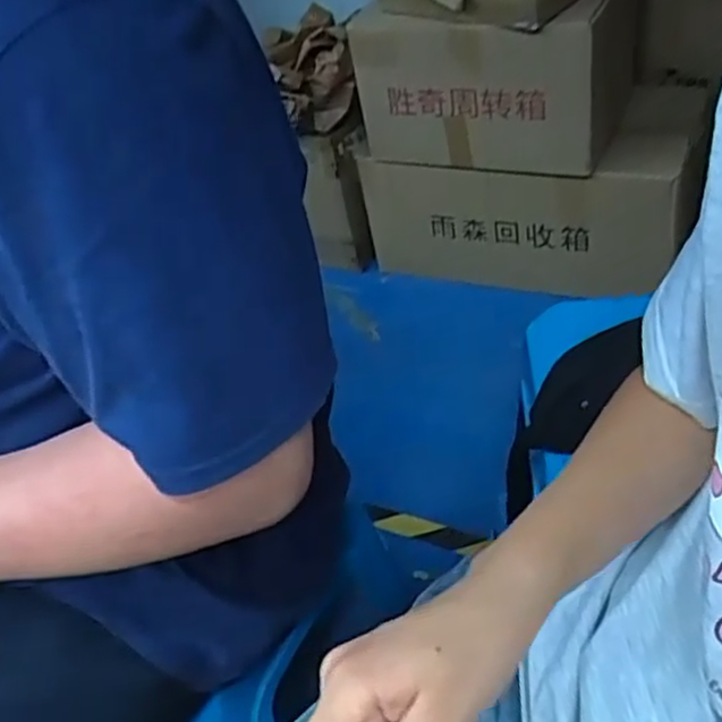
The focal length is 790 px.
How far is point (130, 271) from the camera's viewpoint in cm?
37.7

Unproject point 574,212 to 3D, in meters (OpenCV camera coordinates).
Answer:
(0.415, -0.289, 1.520)

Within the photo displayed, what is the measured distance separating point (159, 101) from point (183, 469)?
6.93 inches

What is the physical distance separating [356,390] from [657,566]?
112.2 cm

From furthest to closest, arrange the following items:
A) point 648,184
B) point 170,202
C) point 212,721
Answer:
1. point 648,184
2. point 212,721
3. point 170,202

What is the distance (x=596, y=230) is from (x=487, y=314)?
0.272 metres

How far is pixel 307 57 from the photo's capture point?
156.1 cm

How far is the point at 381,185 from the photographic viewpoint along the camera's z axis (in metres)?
1.585

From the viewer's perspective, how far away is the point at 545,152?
4.736 ft

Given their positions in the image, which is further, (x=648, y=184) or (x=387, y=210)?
(x=387, y=210)

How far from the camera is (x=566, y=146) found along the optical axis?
56.33 inches

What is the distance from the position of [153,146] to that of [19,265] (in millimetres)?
83

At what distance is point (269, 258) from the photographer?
449 mm

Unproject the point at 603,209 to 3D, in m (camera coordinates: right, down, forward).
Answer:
(0.468, -0.293, 1.506)

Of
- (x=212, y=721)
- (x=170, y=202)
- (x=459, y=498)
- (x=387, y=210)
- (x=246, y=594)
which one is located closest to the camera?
(x=170, y=202)

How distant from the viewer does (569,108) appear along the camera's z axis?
138.2 cm

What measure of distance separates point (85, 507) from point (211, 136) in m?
0.201

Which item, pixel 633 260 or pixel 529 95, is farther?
pixel 633 260

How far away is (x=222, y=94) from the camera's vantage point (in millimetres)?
408

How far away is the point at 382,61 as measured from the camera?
1.446m

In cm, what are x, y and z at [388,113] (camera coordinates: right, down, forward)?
(5.3, -48.4, 153.7)

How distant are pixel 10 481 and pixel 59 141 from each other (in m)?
0.187

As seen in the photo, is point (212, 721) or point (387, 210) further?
point (387, 210)
